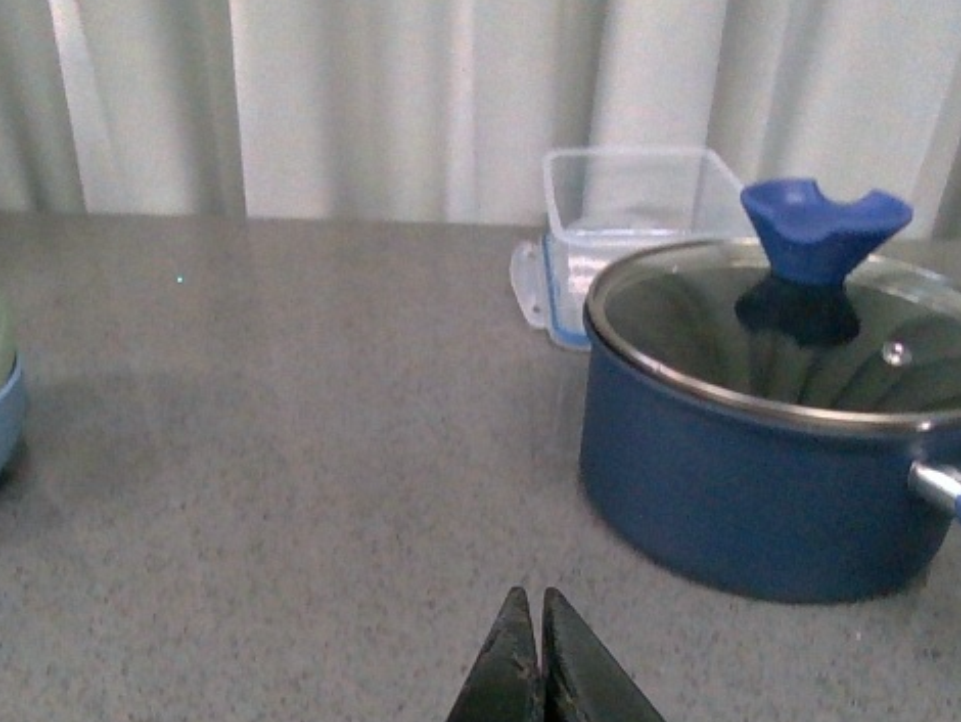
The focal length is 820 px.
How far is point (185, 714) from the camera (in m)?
0.27
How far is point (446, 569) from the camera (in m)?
0.33
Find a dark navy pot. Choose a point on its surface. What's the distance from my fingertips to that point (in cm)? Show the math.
Where the fingertips would meet: at (510, 609), depth ≈ 10.0 cm
Dark navy pot: at (804, 428), depth ≈ 26.5 cm
Ahead = object depth − fingertip depth = 26.5 − 10.0 = 16.5 cm
Right of the fingertips ≈ 10.9 cm
Down from the fingertips ≈ -2.2 cm
Straight-line distance = √(ahead² + right² + down²) = √(16.5² + 10.9² + (-2.2)²) = 19.9 cm
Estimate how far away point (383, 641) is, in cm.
29.9
